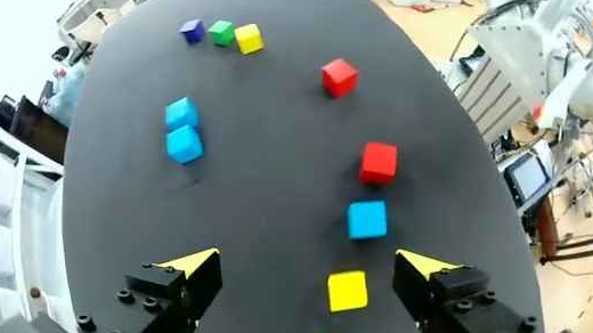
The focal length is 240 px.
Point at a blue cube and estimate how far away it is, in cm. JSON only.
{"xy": [367, 217], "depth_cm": 20.3}
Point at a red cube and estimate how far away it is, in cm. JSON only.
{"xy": [339, 74], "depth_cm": 26.0}
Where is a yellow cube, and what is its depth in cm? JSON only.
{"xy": [347, 286], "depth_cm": 18.4}
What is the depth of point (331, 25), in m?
0.34
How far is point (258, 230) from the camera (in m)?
0.24
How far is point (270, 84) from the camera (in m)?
0.30
